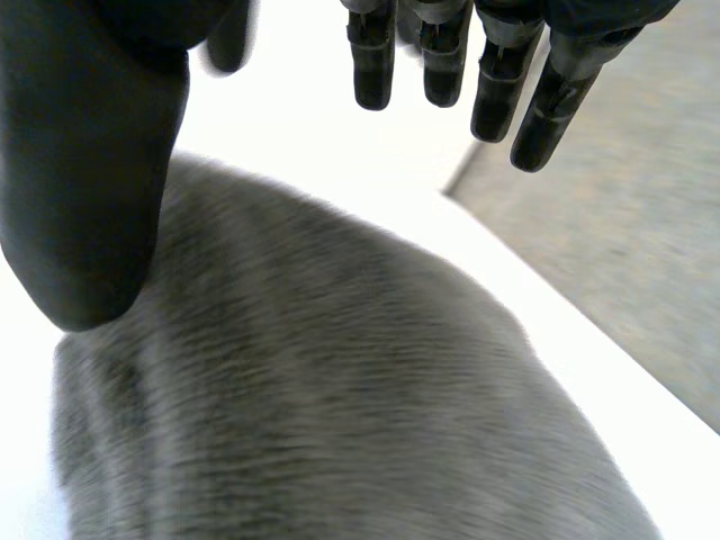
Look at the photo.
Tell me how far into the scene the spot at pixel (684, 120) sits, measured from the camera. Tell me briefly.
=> Close to 23.4 inches.
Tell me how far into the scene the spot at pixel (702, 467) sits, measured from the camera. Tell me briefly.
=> Close to 16.9 inches.
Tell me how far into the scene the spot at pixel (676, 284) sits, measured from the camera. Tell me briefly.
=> Close to 22.3 inches.
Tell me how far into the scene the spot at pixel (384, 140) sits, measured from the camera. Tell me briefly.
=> Close to 31.5 inches.
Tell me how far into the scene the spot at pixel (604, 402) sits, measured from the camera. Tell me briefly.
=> Close to 18.0 inches.
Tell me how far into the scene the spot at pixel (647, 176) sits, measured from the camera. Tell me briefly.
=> Close to 24.4 inches.
